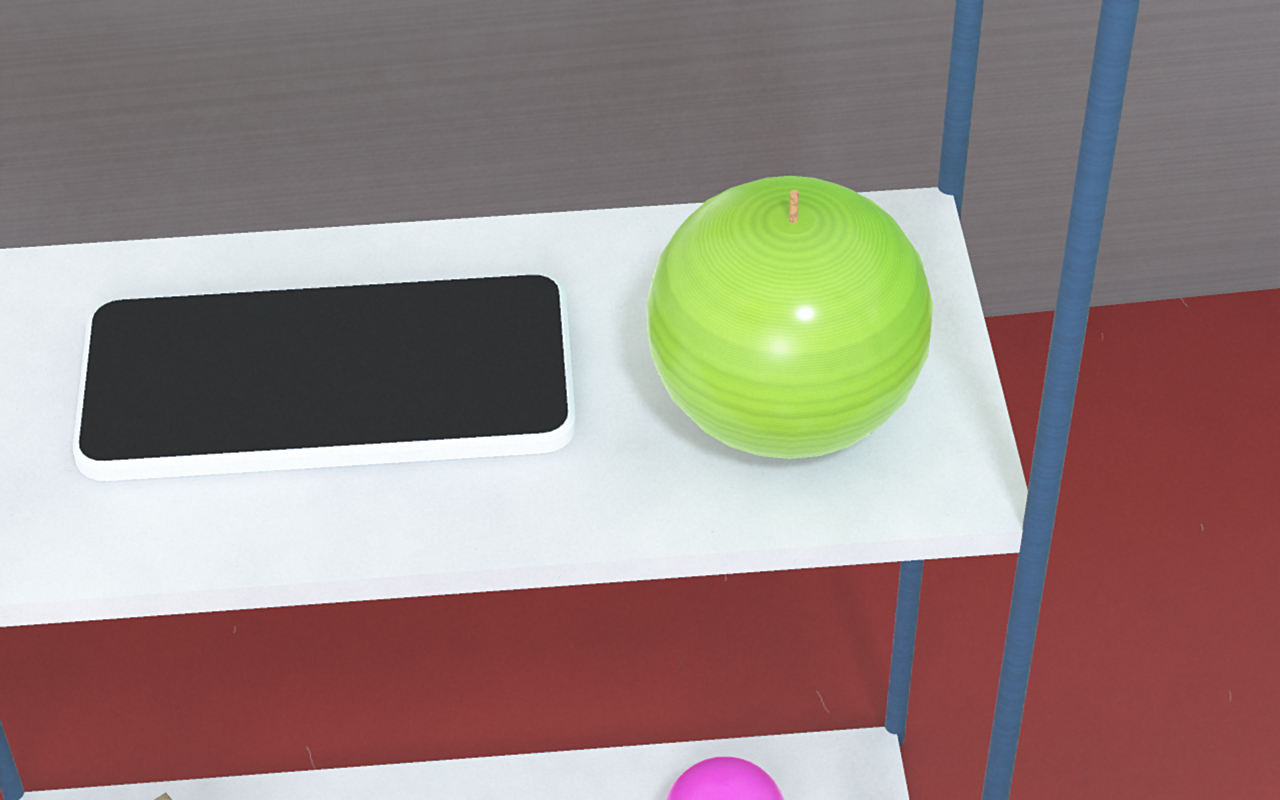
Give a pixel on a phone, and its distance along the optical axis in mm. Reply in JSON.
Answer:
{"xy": [324, 377], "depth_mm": 764}

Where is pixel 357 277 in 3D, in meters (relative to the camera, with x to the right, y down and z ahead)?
(-0.091, -0.040, 0.806)

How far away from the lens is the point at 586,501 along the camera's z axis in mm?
739

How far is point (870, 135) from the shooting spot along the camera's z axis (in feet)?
3.73

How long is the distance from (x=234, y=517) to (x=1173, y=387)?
23.52 inches

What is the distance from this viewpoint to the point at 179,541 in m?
0.73

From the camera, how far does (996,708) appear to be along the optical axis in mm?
790

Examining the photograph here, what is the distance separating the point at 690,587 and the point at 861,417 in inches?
16.36

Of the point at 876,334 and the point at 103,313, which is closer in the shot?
the point at 876,334

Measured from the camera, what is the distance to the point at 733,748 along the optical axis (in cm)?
104.6

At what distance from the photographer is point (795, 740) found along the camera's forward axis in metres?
1.05

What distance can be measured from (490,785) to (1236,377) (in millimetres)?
424

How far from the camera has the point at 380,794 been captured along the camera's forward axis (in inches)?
40.65

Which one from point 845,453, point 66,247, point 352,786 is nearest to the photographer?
point 845,453

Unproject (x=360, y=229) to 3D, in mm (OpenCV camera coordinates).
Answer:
(-92, -56, 821)

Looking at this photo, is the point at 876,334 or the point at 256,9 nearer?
the point at 876,334

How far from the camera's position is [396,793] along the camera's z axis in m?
1.03

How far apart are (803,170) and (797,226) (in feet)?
1.47
